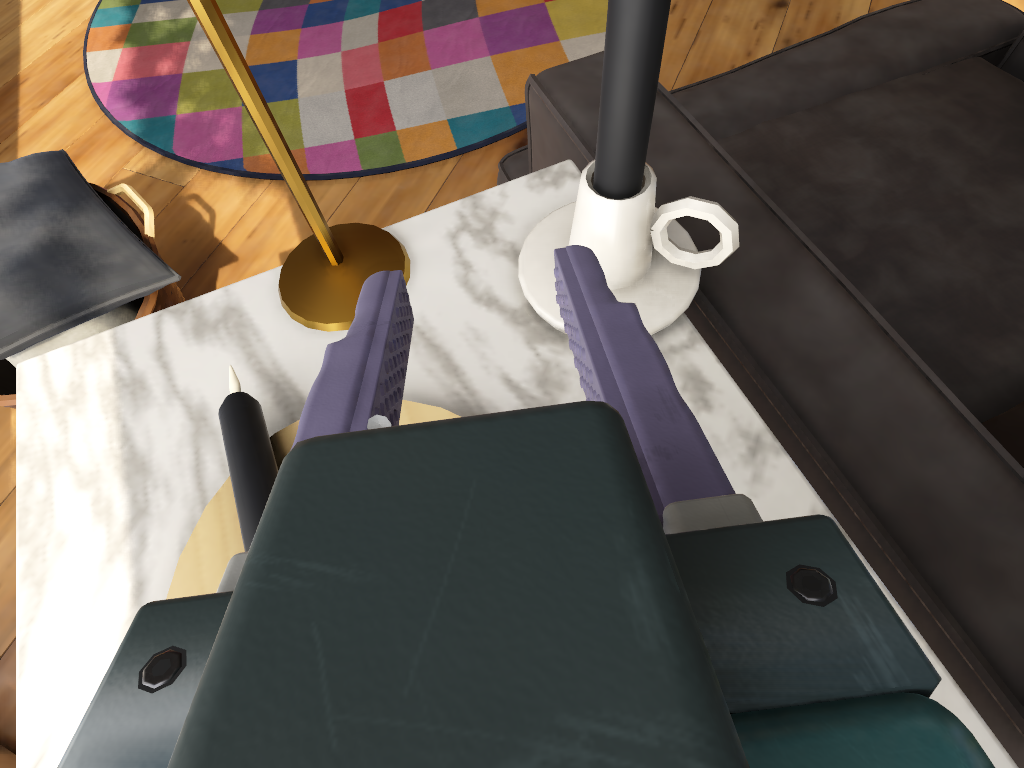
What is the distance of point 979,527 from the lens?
0.819 ft

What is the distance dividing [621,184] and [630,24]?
0.204 ft

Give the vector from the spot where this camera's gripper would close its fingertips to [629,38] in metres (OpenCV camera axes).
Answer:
(0.046, -0.079, 0.011)

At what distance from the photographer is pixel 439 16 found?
4.886ft

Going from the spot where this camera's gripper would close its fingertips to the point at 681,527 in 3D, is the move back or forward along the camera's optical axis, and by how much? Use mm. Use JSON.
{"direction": "back", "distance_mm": 90}

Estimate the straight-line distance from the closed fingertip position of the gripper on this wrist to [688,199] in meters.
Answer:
0.114

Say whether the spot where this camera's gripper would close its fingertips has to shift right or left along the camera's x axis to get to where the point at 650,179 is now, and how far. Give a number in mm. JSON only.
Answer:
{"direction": "right", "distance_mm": 67}

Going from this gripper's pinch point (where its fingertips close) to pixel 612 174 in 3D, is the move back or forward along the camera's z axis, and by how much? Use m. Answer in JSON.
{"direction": "forward", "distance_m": 0.058}

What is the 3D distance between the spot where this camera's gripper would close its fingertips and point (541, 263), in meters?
0.124

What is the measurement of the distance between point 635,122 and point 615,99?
1.1 cm

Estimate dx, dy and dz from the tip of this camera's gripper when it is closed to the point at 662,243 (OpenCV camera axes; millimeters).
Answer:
(77, -34, 88)

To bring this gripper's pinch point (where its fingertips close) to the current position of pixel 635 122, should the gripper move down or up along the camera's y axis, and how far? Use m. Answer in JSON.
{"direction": "up", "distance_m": 0.065}

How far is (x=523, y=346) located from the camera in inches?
10.73

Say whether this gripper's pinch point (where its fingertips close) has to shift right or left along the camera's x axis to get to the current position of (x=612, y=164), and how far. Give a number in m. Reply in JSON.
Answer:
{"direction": "right", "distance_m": 0.048}

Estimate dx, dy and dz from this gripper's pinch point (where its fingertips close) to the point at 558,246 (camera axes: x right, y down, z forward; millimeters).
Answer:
(33, -41, 120)

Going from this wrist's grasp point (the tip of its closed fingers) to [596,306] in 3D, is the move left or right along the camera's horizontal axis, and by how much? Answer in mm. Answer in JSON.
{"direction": "right", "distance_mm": 28}

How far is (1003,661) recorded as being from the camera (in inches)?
8.90

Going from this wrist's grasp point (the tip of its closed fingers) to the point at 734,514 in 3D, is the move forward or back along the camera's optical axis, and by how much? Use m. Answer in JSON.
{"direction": "back", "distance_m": 0.090}

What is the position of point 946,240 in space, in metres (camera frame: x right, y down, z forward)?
(0.406, -0.134, 0.526)
